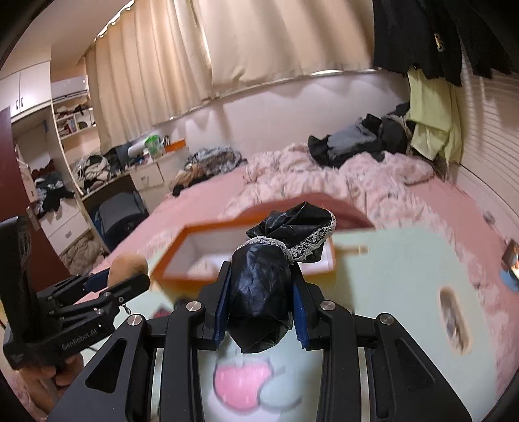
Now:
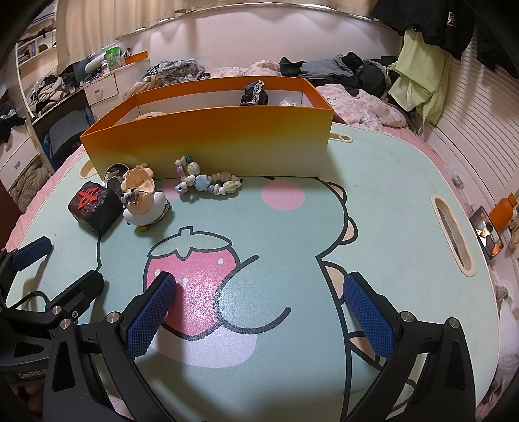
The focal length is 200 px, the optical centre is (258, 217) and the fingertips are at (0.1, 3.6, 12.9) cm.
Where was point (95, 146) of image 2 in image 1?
[162, 281]
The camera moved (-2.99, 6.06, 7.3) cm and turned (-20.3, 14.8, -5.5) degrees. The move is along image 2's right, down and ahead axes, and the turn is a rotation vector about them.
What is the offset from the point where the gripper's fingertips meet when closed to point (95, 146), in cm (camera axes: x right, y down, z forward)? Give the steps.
Same point in image 1: (162, 281)
Lens distortion: too large to triangulate
Depth ~ 13.8 cm
Right of the camera ~ -16.0 cm
Down from the camera ~ -7.0 cm
From the fingertips = (right, down, depth) - fingertips = (-16.0, -7.0, 13.8) - (0.1, 3.6, 12.9) = (-16.1, -10.6, 0.9) cm
Between the fingers? no
